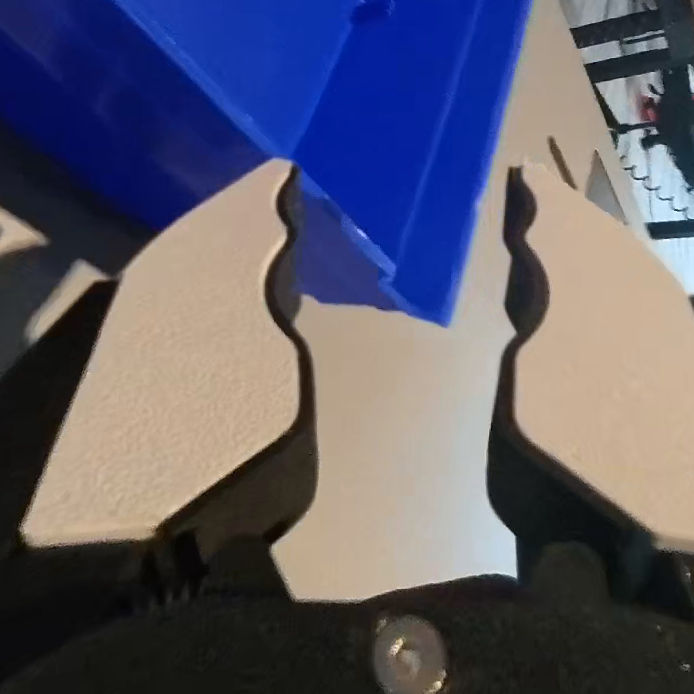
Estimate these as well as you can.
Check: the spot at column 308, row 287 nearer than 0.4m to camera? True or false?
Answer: True.
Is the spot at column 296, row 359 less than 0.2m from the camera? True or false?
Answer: True.
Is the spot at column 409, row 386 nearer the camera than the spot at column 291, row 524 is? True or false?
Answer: False.
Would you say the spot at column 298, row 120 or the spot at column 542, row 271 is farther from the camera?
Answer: That's the spot at column 298, row 120.
